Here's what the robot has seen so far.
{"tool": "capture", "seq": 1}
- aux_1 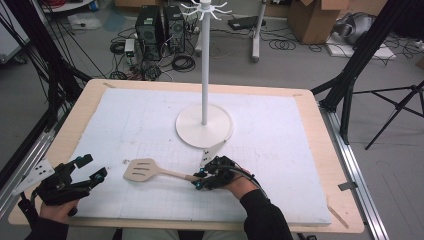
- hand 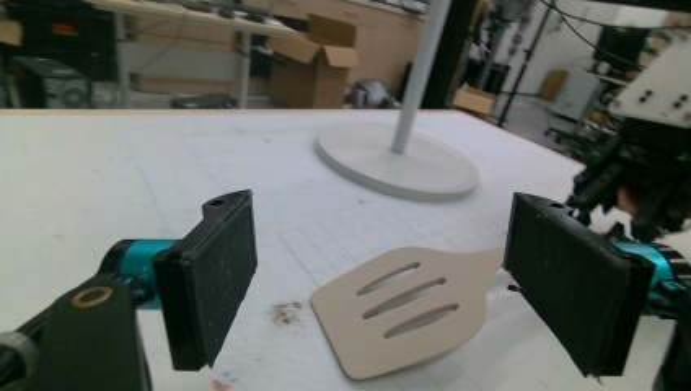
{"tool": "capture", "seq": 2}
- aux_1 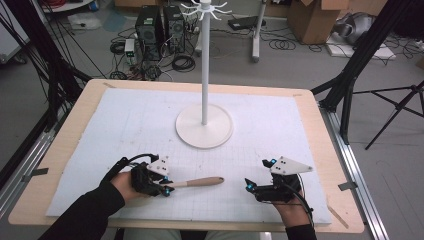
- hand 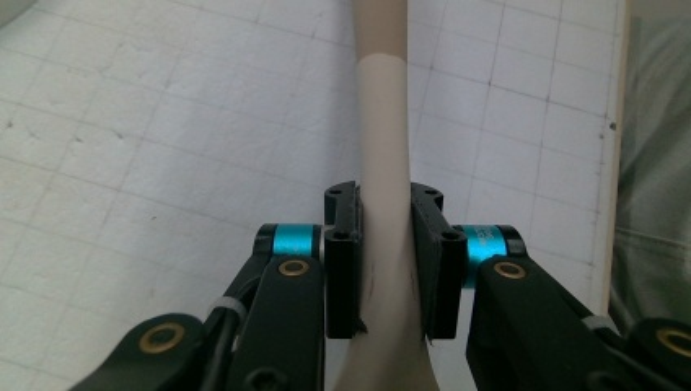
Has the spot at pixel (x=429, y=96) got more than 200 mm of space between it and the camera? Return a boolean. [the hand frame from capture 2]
False

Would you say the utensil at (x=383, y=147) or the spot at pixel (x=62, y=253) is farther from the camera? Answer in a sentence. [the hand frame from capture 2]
Ranking the utensil at (x=383, y=147) and the spot at pixel (x=62, y=253) by depth, the farther comes out as the spot at pixel (x=62, y=253).

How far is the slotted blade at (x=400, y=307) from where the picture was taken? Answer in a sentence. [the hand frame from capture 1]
The distance from the camera to the slotted blade at (x=400, y=307) is 221 mm.

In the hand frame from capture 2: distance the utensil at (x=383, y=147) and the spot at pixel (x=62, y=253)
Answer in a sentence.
The estimated distance from the spot at pixel (x=62, y=253) to the utensil at (x=383, y=147) is 113 mm.

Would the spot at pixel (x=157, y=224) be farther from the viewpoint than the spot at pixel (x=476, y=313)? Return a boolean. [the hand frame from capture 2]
True

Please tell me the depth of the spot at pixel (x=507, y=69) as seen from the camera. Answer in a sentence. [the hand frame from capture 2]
The spot at pixel (x=507, y=69) is at a depth of 141 mm.

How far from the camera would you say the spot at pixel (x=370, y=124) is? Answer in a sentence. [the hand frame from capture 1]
The depth of the spot at pixel (x=370, y=124) is 529 mm.

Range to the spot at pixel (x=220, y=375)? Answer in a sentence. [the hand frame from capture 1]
The spot at pixel (x=220, y=375) has a depth from the camera of 169 mm.

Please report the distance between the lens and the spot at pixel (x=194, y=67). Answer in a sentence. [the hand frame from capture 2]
The spot at pixel (x=194, y=67) sits 136 mm from the camera.

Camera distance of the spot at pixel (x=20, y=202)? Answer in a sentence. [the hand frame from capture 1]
The z-distance from the camera to the spot at pixel (x=20, y=202) is 245 mm.

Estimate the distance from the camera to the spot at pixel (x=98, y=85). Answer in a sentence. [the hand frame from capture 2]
Seen from the camera, the spot at pixel (x=98, y=85) lies at a depth of 132 mm.

